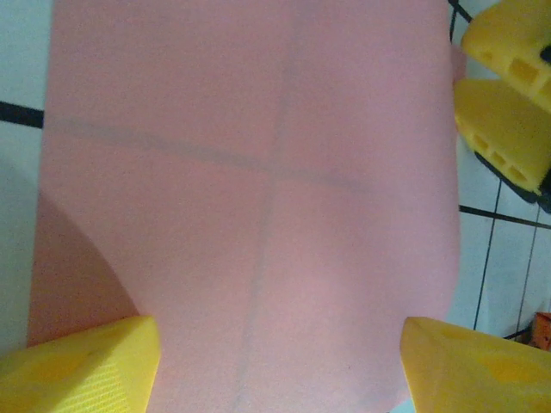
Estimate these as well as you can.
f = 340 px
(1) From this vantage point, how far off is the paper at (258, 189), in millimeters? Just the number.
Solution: 111
